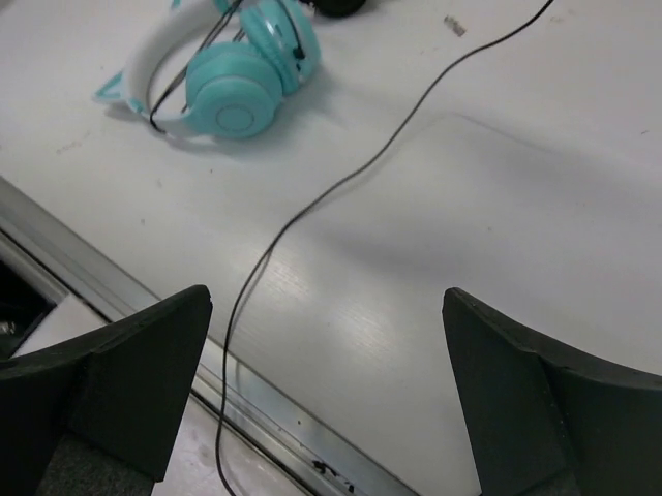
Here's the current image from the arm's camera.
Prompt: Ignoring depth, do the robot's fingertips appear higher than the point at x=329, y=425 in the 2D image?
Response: Yes

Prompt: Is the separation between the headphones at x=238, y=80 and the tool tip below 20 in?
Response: Yes

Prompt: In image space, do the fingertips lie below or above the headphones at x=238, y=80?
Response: Below

